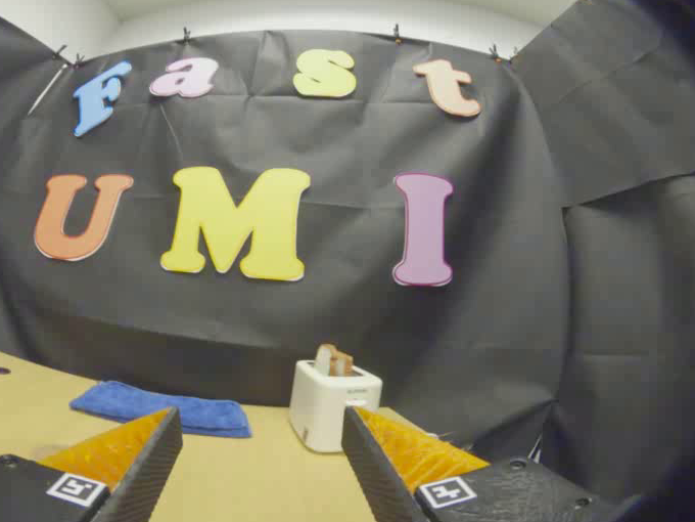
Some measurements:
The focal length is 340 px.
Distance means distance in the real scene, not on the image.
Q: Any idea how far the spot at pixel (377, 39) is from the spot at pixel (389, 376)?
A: Somewhere around 122.2 centimeters.
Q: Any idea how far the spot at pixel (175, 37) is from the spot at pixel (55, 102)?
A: Somewhere around 58.0 centimeters.
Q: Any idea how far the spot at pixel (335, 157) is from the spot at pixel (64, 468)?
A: Somewhere around 84.8 centimeters.
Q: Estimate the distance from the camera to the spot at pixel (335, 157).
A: I'd estimate 81.0 centimeters.
